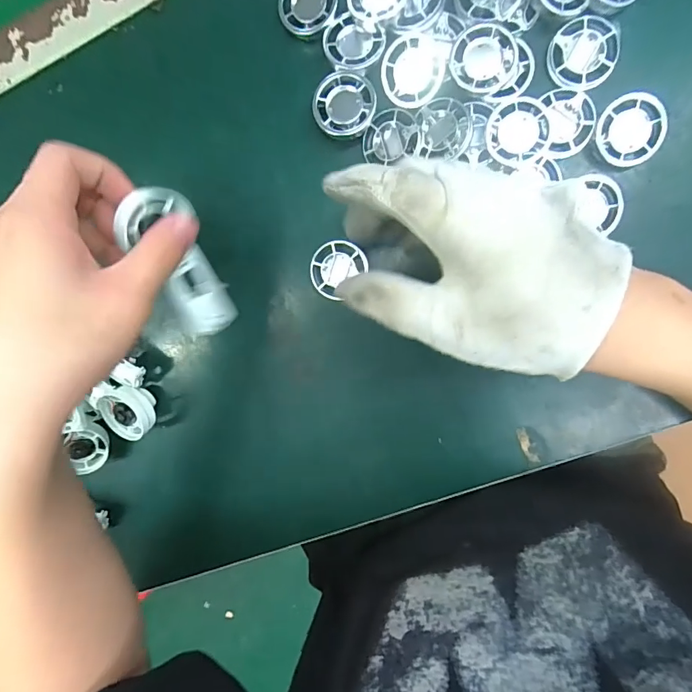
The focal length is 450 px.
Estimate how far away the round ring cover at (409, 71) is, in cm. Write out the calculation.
Endpoints: (413, 34), (413, 109)
True span ≈ 4.6 cm
Span in pixels = 109 - 34 = 75 px
Distance from the camera = focal length · true span / span in pixels = 450 · 4.6 / 75 = 27.6 cm
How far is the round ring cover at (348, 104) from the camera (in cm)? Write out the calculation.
Endpoints: (344, 71), (344, 138)
True span ≈ 4.3 cm
Span in pixels = 138 - 71 = 67 px
Distance from the camera = focal length · true span / span in pixels = 450 · 4.3 / 67 = 28.9 cm
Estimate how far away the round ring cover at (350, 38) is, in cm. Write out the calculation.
Endpoints: (322, 41), (386, 41)
True span ≈ 4.0 cm
Span in pixels = 386 - 322 = 64 px
Distance from the camera = focal length · true span / span in pixels = 450 · 4.0 / 64 = 28.1 cm
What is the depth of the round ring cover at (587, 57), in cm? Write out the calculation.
Endpoints: (584, 15), (584, 91)
True span ≈ 4.6 cm
Span in pixels = 91 - 15 = 76 px
Distance from the camera = focal length · true span / span in pixels = 450 · 4.6 / 76 = 27.2 cm
